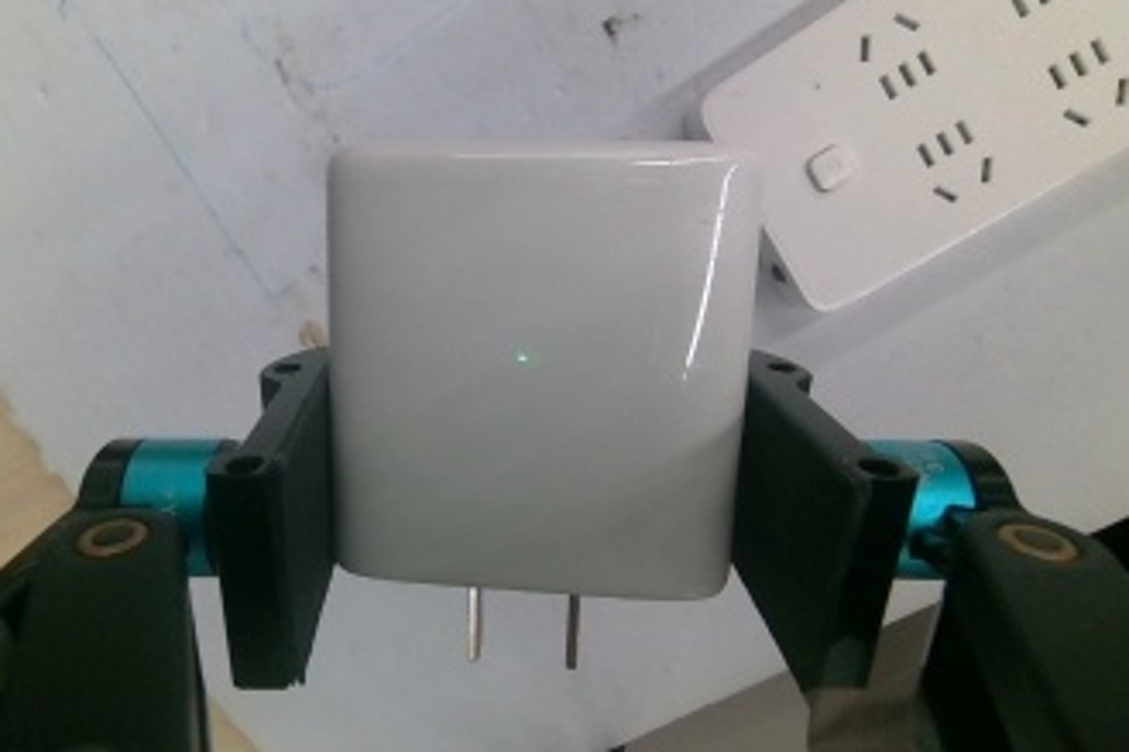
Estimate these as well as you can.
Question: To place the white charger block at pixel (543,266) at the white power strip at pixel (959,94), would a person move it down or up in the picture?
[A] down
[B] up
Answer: B

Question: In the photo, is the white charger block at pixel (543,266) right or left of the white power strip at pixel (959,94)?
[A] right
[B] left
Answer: B

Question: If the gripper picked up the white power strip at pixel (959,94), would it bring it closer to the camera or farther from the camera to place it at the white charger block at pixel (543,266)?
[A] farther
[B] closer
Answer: B

